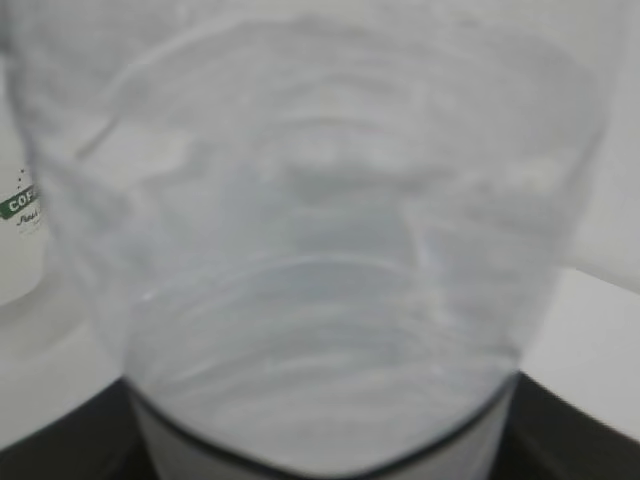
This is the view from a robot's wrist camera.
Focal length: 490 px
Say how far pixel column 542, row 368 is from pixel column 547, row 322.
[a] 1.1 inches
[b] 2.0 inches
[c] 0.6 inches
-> b
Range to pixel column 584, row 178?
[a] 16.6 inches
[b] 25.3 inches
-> a
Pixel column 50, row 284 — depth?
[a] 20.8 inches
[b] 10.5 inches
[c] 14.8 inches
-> c
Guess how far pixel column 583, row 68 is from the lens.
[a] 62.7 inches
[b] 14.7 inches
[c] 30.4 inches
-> b
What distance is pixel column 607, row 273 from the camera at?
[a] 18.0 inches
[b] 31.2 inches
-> a
